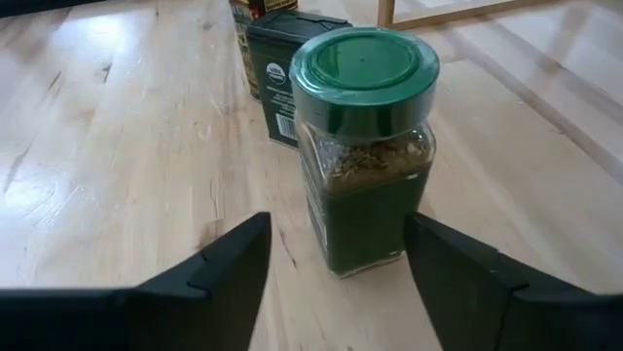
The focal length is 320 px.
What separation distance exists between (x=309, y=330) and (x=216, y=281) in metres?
0.104

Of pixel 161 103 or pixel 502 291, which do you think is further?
pixel 161 103

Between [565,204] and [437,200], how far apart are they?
70mm

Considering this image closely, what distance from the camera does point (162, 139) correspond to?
0.248 metres

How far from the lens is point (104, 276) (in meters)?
0.175

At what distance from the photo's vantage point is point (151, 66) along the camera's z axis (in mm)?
328

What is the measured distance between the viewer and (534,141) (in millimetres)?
208

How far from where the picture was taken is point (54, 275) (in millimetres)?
179

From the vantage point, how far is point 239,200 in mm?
202

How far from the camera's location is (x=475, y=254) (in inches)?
2.85

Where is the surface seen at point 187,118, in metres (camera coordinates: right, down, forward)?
(-0.102, -0.047, 0.263)

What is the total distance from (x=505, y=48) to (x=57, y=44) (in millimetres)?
502

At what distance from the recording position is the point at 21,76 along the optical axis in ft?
1.117

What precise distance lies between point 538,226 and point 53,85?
17.12 inches

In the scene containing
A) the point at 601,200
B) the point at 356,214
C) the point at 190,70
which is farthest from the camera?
the point at 190,70

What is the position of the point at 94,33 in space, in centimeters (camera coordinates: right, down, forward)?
(-27.3, -17.9, 39.8)

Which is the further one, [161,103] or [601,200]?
[161,103]

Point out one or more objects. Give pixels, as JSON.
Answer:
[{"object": "jar", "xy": [365, 146]}]
